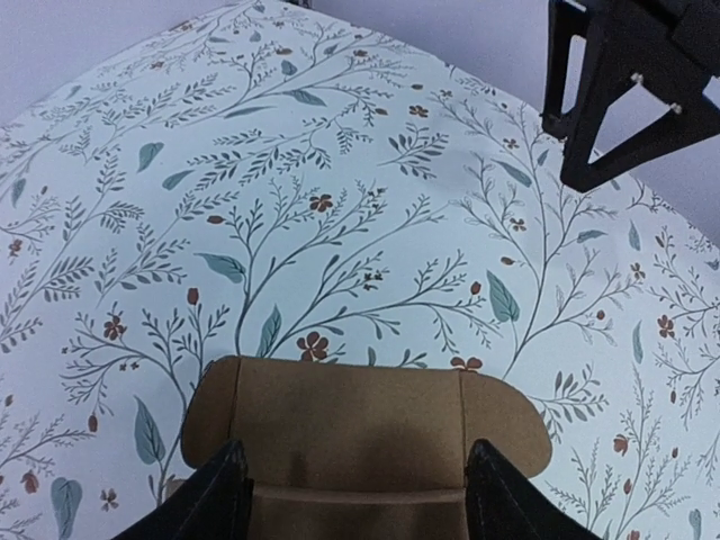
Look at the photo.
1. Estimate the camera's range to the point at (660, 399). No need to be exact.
About 7 inches
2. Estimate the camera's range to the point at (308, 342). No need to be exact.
About 7 inches
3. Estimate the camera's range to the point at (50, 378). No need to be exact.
About 6 inches
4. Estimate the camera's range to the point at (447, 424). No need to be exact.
About 6 inches
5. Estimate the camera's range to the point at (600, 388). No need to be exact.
About 7 inches
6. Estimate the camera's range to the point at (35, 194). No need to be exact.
About 8 inches
